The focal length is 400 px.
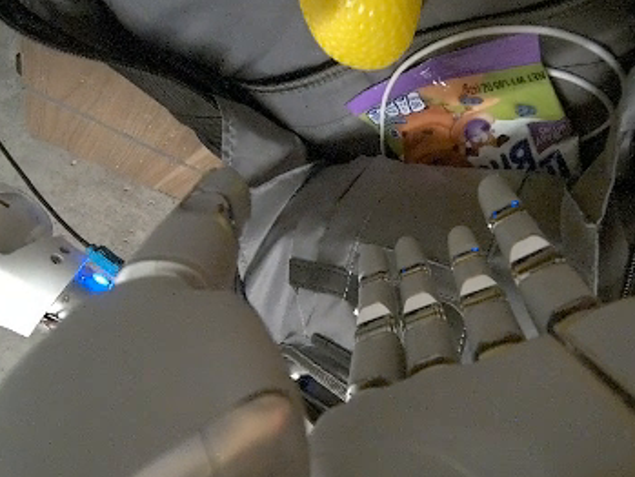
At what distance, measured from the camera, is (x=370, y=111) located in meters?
0.327

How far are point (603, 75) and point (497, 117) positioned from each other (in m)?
0.067

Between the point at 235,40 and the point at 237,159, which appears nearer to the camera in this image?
the point at 235,40

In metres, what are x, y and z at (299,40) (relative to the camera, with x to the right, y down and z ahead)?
(-0.010, -0.119, 0.282)

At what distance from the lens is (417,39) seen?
253mm

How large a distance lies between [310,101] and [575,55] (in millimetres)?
189

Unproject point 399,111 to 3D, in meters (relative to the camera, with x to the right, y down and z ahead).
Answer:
(0.066, -0.090, 0.317)

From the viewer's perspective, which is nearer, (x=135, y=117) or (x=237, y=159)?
(x=237, y=159)

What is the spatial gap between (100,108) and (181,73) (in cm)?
45.5

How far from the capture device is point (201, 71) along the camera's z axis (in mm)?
312

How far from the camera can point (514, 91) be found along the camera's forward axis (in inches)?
9.71

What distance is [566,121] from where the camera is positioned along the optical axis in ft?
0.814

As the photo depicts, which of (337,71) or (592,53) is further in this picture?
(337,71)

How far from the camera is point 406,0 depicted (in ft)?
0.638

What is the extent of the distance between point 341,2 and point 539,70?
0.121 m

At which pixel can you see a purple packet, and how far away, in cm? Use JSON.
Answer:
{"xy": [479, 113], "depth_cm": 27.8}

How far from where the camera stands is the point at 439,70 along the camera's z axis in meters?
0.267

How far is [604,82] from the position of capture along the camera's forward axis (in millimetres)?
223
